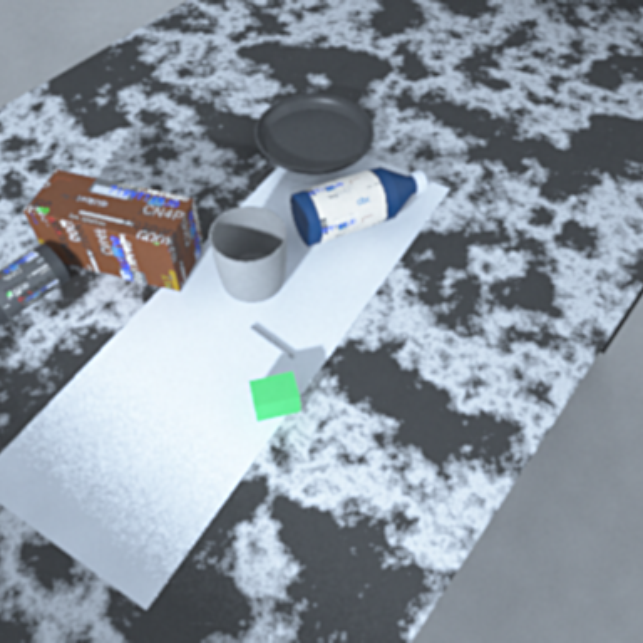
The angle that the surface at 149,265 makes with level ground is 90 deg.
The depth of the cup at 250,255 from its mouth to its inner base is 8cm.
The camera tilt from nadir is 36 deg.
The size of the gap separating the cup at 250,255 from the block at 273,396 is 12cm.
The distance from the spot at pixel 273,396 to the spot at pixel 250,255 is 23cm.
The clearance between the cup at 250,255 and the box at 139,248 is 3cm.
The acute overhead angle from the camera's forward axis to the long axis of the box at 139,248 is 74 deg.
